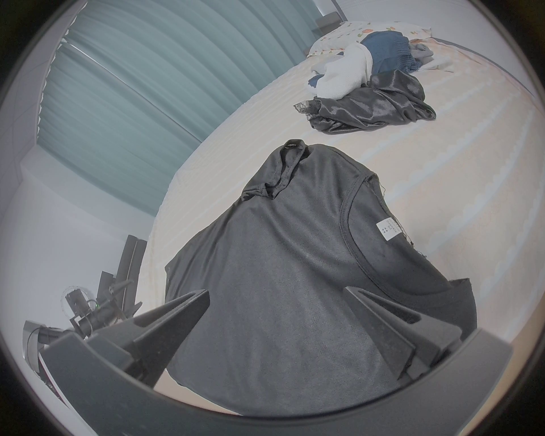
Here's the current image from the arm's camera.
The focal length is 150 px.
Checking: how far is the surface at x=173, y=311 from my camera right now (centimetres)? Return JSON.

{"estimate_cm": 5.6}

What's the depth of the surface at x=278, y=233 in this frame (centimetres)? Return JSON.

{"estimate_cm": 22.3}

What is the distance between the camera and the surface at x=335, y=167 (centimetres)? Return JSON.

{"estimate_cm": 20.5}

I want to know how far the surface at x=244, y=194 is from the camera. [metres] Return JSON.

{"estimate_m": 0.300}

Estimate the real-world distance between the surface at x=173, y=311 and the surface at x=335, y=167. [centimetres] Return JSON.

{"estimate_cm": 24.0}

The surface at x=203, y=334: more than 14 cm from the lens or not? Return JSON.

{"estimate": true}

